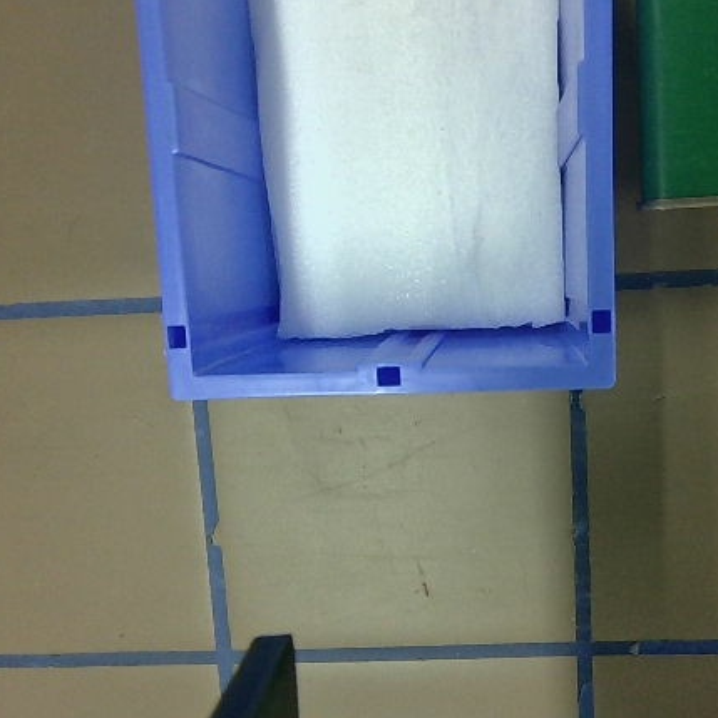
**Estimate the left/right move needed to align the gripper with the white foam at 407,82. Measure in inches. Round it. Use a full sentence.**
The off-center distance of the white foam at 407,82 from the gripper centerline is 2 inches to the left.

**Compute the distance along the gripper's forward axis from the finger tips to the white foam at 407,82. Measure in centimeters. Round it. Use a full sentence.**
The fingertips would come level with the white foam at 407,82 after a forward move of 29 centimeters.

